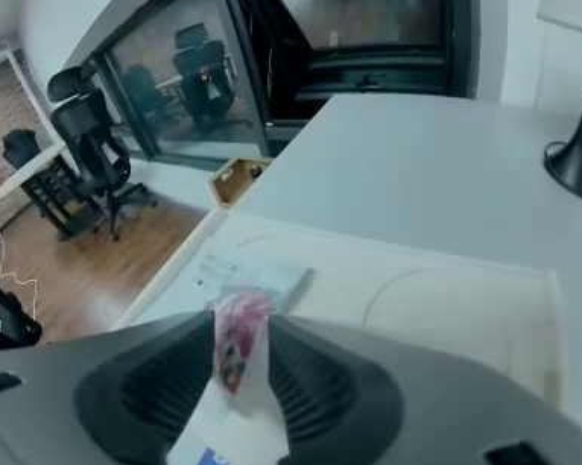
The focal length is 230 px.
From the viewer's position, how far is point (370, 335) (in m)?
0.11

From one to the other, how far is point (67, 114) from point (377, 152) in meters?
1.54

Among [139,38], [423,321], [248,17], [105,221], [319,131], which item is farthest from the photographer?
[105,221]

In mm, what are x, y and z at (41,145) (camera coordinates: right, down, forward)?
(-3493, -1143, 1889)

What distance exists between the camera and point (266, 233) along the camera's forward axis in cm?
16.4

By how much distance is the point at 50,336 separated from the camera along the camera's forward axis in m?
0.88

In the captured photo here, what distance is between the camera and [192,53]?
0.95m

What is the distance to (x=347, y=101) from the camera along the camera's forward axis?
50.5 cm

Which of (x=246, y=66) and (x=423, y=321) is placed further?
(x=246, y=66)

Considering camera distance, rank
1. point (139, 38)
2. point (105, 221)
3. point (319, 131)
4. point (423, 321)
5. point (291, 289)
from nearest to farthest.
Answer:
1. point (423, 321)
2. point (291, 289)
3. point (319, 131)
4. point (139, 38)
5. point (105, 221)

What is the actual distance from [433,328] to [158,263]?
4.525 ft

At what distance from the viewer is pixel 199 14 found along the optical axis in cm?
74.8

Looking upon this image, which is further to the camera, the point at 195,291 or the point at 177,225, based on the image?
the point at 177,225

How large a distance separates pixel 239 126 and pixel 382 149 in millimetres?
1157

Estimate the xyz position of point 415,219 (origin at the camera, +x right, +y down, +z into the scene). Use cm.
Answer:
(13.6, -1.1, 24.2)

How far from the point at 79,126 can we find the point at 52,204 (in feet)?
3.97

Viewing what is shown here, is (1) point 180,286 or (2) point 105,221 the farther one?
(2) point 105,221

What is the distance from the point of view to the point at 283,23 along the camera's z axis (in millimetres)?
890

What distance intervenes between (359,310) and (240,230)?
0.10 meters

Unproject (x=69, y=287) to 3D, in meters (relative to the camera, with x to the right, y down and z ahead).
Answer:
(-1.479, 0.448, 1.114)

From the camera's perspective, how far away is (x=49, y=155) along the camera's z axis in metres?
1.05

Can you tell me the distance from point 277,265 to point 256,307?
0.03 metres

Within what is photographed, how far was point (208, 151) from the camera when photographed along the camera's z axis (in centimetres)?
158.9
